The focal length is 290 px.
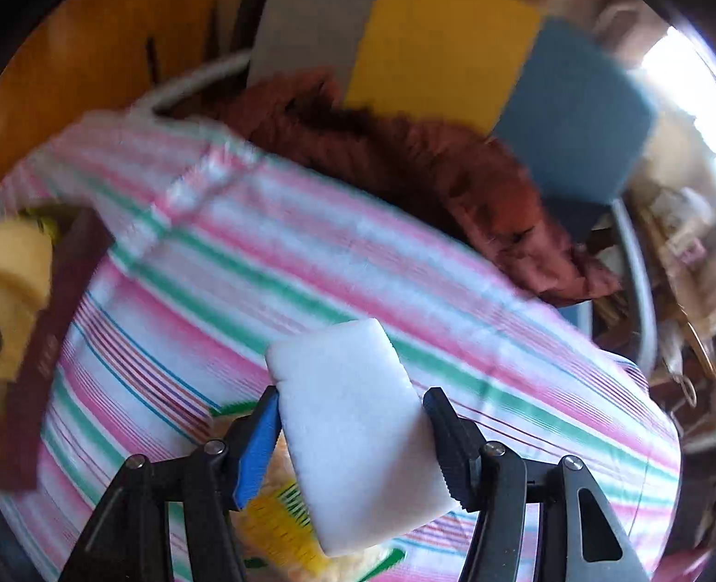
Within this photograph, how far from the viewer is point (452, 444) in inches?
3.08

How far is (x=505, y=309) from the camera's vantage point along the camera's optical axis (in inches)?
9.24

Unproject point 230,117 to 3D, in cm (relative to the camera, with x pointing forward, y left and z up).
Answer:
(36.1, 19.9, 28.4)

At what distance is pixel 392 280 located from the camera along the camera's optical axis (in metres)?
0.23

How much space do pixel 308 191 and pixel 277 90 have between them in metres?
0.24

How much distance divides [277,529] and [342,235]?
0.718ft

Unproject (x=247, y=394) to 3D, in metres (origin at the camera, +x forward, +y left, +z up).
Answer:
(0.166, 0.072, -0.066)

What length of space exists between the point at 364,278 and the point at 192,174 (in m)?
0.22

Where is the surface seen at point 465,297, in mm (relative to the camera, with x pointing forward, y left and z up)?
(233, -92, -5)

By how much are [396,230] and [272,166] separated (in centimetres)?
15.6

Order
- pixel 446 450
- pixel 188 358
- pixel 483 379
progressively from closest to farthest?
pixel 446 450, pixel 188 358, pixel 483 379

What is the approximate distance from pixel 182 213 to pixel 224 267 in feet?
0.32

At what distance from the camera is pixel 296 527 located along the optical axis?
98 millimetres

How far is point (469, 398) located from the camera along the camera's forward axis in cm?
19.0

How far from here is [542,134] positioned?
485mm

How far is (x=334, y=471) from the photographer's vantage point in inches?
3.34

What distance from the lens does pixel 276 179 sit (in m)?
0.27

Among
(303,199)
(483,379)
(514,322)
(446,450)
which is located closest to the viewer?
(446,450)

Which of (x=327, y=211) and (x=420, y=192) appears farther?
(x=420, y=192)

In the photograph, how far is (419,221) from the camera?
29.1 centimetres

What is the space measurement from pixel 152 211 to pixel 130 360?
156 mm

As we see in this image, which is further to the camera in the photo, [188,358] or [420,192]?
[420,192]

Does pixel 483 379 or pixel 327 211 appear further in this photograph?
pixel 327 211
